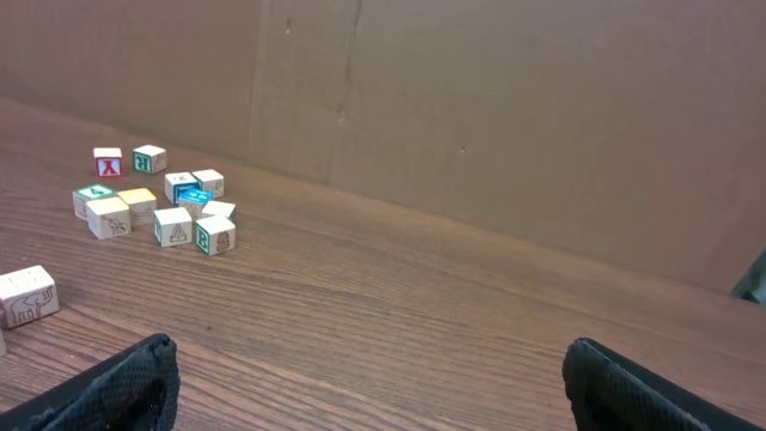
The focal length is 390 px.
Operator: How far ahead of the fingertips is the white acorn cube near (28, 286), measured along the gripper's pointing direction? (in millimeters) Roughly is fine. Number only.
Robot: 161
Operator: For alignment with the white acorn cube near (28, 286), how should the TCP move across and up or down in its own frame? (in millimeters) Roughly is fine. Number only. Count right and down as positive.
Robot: (-259, 95)
